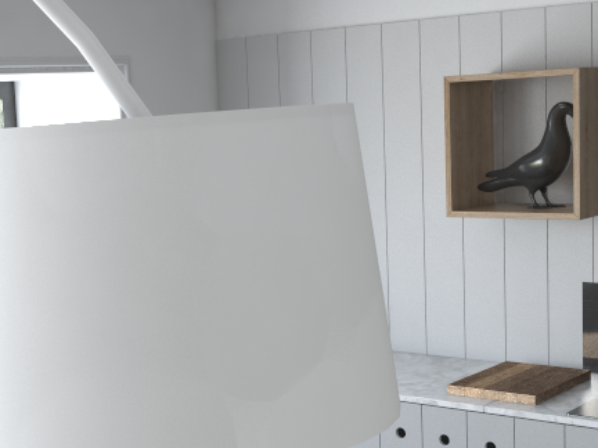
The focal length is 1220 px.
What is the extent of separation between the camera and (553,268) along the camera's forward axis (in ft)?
13.8

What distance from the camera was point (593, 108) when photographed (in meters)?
3.86

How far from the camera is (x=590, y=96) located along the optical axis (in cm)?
384

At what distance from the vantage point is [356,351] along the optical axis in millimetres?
1057

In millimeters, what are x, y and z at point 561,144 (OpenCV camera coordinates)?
(804, -245, 3959)

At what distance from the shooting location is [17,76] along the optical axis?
4.30 m

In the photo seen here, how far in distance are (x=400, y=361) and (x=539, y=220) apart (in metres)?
0.69

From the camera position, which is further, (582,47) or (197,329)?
(582,47)

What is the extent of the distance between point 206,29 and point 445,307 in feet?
4.76

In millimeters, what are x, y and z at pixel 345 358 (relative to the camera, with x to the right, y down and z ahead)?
(39, 114, 1043)

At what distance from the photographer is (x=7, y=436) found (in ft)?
3.23

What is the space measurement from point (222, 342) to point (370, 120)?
3615 millimetres

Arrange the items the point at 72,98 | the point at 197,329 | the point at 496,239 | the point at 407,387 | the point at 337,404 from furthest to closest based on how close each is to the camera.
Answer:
the point at 72,98 > the point at 496,239 > the point at 407,387 > the point at 337,404 > the point at 197,329

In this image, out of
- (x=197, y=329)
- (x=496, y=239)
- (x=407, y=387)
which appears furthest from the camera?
(x=496, y=239)

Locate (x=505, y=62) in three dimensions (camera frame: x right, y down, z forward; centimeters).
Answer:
(68, -53, 422)

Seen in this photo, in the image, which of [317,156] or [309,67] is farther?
[309,67]

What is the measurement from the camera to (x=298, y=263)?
1.01 metres

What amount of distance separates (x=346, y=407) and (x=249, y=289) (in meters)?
0.14

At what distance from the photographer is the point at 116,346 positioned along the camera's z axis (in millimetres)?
959

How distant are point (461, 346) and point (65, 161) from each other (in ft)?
11.7

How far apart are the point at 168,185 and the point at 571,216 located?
3.00 meters

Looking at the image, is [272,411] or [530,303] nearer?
[272,411]

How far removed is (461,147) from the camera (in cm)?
410
